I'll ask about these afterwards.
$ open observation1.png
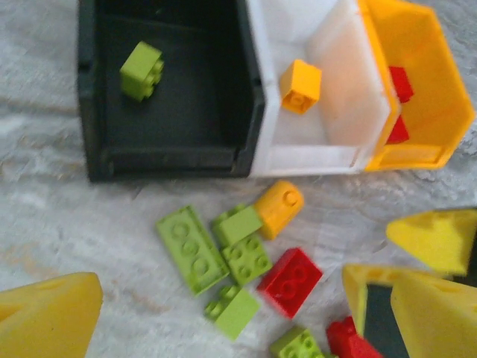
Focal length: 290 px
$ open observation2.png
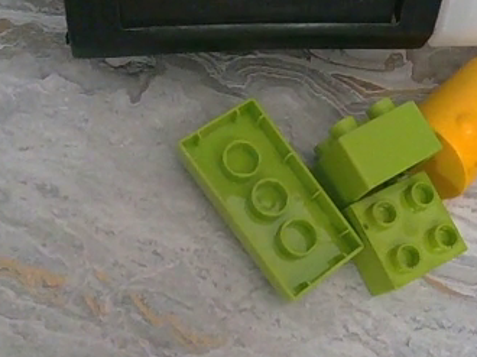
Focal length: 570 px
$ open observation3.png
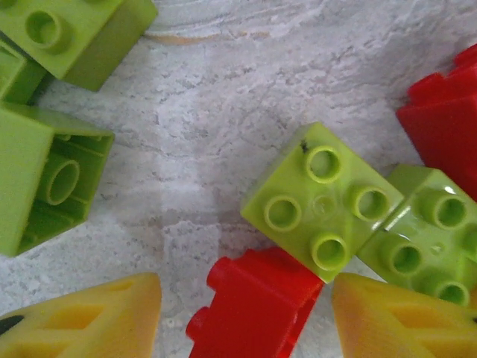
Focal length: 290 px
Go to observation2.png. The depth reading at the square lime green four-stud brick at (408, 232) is 7 inches.
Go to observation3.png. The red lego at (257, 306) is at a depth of 3 inches.
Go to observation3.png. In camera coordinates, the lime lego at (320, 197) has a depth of 3 inches.
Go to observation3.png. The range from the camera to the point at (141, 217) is 4 inches.
